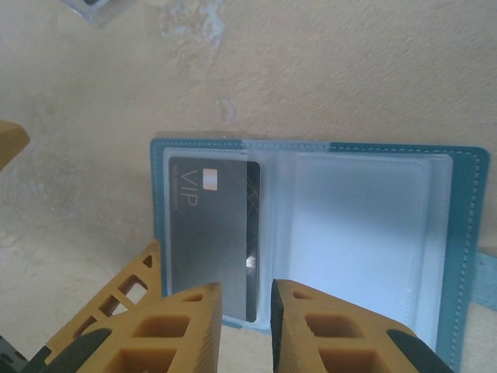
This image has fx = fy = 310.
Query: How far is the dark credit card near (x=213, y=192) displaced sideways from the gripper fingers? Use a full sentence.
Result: The left/right displacement of the dark credit card relative to the tool tip is 0.8 in to the left.
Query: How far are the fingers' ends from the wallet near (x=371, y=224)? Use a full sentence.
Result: Distance from the claw tips to the wallet is estimated at 2.6 in.
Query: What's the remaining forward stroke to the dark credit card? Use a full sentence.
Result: In the pointing direction, the distance still to close between the jaws and the dark credit card is 2.9 in.
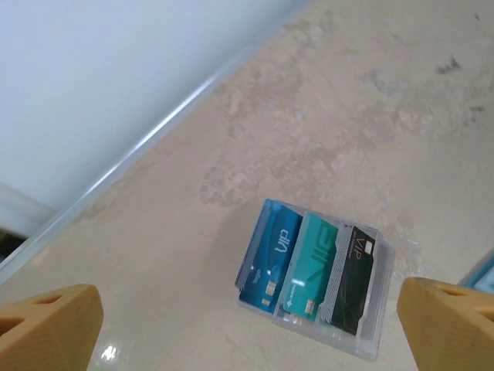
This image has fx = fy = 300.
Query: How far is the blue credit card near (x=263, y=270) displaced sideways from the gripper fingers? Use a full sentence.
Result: The left/right displacement of the blue credit card near (x=263, y=270) relative to the tool tip is 0.6 in to the right.
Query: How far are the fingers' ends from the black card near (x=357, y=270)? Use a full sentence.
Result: Distance from the claw tips to the black card near (x=357, y=270) is estimated at 8.0 in.
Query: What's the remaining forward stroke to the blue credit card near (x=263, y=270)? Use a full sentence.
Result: In the pointing direction, the distance still to close between the jaws and the blue credit card near (x=263, y=270) is 5.3 in.
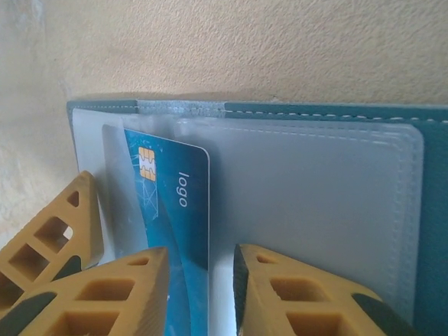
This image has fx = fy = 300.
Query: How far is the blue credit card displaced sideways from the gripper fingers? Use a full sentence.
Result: The left/right displacement of the blue credit card relative to the tool tip is 0.4 in to the left.
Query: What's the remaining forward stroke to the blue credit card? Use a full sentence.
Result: In the pointing direction, the distance still to close between the jaws and the blue credit card is 0.6 in.
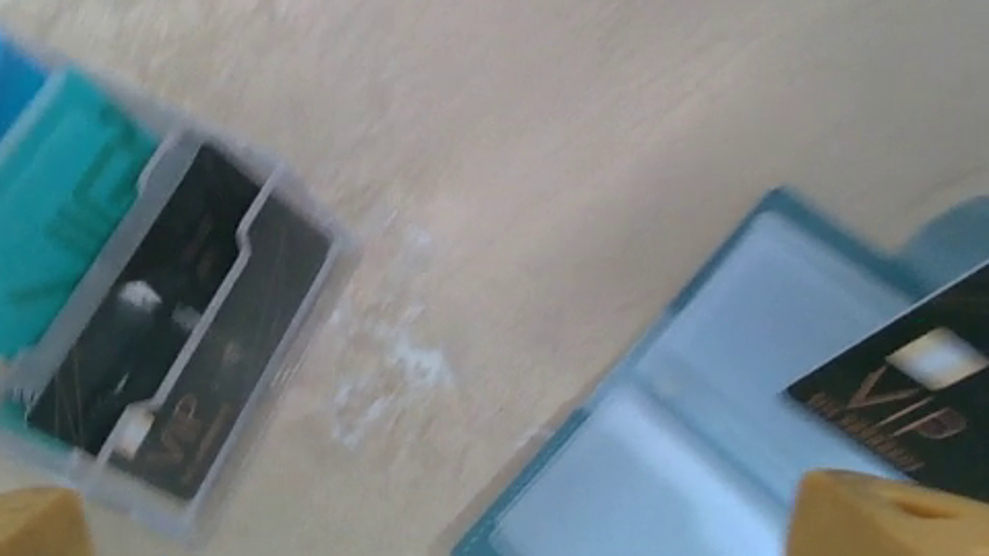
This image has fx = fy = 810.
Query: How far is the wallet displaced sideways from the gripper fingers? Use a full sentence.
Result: The left/right displacement of the wallet relative to the tool tip is 2.2 in to the right.
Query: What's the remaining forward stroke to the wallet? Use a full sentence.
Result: In the pointing direction, the distance still to close between the jaws and the wallet is 3.4 in.
